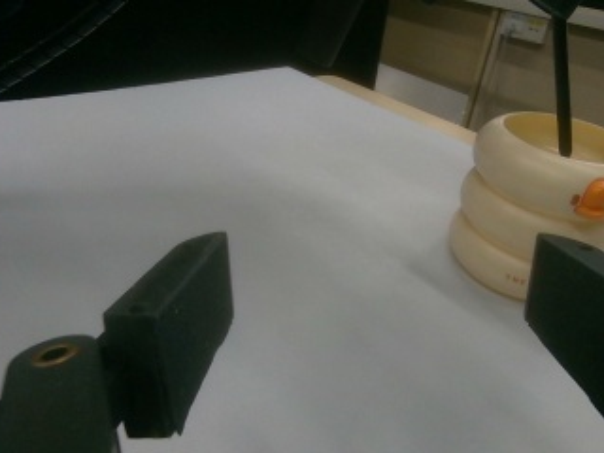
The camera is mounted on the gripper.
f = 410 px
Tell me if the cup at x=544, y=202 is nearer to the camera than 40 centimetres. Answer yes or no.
Yes.
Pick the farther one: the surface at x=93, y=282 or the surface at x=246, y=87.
That's the surface at x=246, y=87.
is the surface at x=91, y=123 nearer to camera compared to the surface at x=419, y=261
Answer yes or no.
No.
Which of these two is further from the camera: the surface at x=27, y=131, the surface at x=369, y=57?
the surface at x=369, y=57
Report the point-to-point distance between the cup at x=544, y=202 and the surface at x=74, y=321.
Just about 26.5 centimetres.
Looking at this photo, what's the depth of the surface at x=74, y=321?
The depth is 23.4 centimetres.
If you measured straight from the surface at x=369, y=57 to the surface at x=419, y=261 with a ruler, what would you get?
Around 117.7 centimetres.
